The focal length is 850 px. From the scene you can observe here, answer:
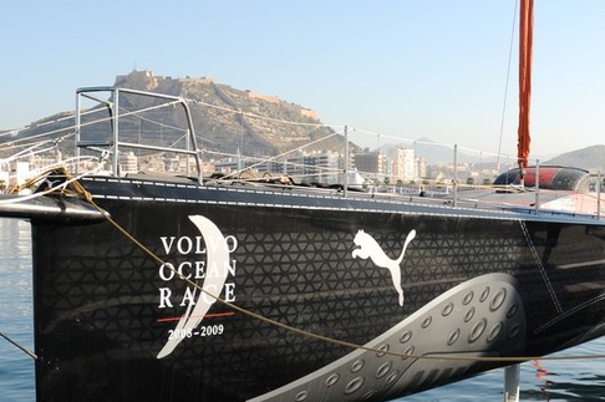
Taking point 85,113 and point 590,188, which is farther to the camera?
point 590,188

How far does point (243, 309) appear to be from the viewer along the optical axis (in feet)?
18.9

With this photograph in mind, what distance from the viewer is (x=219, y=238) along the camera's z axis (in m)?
5.65

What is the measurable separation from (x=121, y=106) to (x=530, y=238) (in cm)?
416

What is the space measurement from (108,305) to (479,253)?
11.5 feet

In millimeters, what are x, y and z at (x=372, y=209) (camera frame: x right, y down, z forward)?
(540, 70, 6536)

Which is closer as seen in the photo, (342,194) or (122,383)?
(122,383)

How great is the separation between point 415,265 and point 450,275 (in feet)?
1.55

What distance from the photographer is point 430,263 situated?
694 centimetres

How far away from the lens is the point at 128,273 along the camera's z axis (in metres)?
5.28

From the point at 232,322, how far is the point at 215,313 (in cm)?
15

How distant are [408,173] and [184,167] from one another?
8.70 feet

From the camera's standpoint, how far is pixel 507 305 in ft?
25.6

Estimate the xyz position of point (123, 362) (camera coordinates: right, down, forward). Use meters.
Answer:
(-1.11, 1.01, 5.29)

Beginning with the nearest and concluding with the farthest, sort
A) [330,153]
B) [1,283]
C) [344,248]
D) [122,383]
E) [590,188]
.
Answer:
[122,383] < [344,248] < [330,153] < [590,188] < [1,283]

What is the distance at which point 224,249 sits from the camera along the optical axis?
5.67 m

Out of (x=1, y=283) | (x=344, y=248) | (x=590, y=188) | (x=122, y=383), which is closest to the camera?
(x=122, y=383)

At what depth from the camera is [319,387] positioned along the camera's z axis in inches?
249

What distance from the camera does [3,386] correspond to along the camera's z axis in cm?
1287

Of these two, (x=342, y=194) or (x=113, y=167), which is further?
(x=342, y=194)

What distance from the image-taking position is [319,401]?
6.40m

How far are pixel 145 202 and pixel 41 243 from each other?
2.19 feet

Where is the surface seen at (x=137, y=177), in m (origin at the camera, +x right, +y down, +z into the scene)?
(-1.07, -0.15, 5.68)
